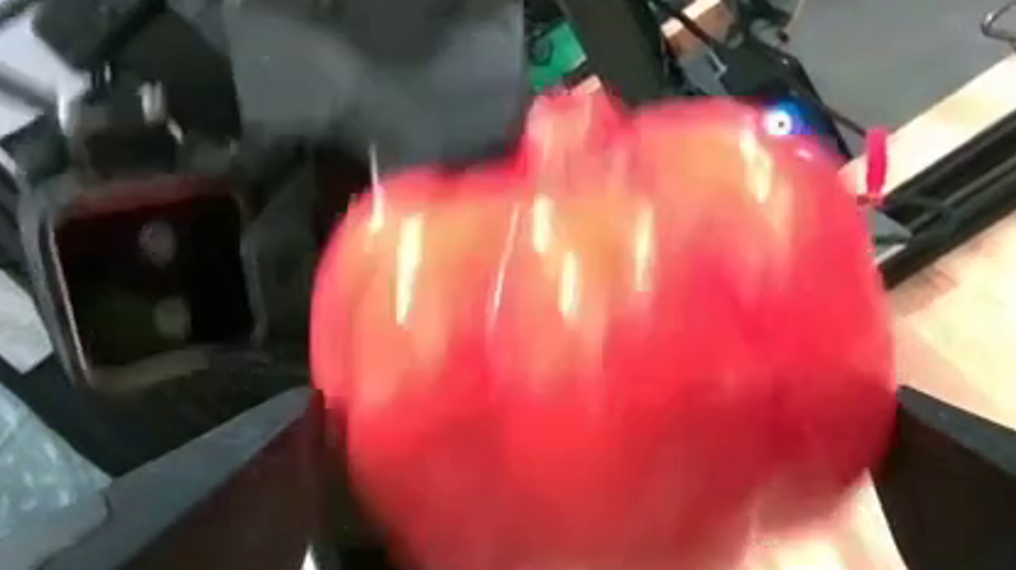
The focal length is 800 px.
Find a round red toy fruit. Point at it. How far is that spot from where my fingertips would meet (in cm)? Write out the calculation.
Where the fingertips would meet: pixel (616, 430), depth ≈ 10.9 cm
Round red toy fruit: pixel (601, 338), depth ≈ 8.9 cm
Ahead = object depth - fingertip depth = 8.9 - 10.9 = -2.0 cm
Right of the fingertips ≈ -0.4 cm
Down from the fingertips ≈ -1.4 cm
Total distance = √(ahead² + right² + down²) = √((-2.0)² + (-0.4)² + (-1.4)²) = 2.5 cm
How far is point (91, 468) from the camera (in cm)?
261.1
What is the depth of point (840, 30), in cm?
321.5
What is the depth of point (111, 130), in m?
0.179
